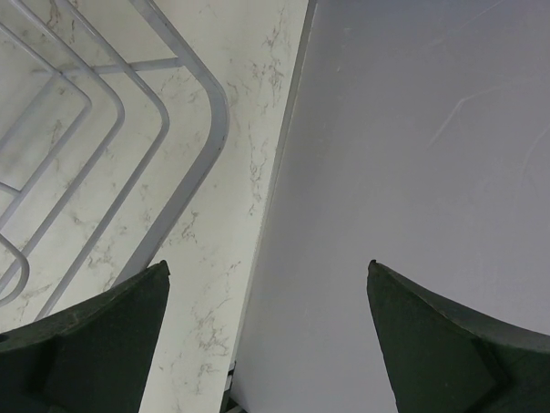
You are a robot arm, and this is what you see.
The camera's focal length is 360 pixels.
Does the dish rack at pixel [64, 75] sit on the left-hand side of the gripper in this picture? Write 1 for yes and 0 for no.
1
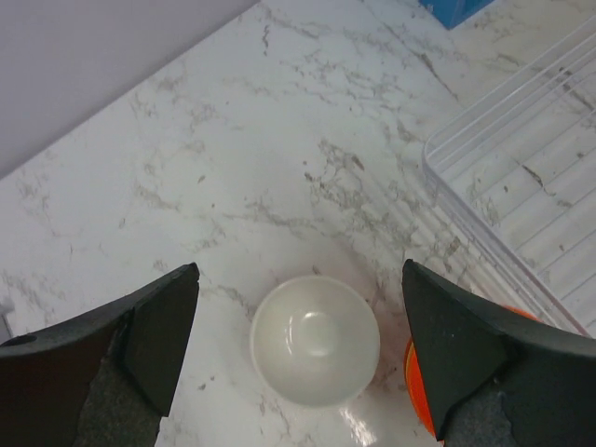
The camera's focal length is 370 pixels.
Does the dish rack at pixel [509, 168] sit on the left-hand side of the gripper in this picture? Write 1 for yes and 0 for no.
0
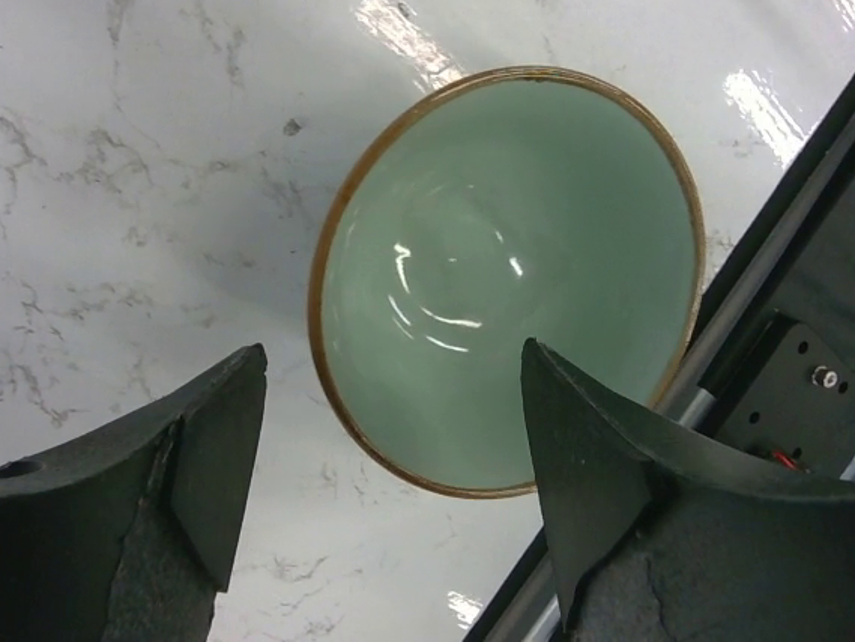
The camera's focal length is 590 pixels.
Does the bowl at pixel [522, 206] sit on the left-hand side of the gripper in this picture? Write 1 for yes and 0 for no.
0
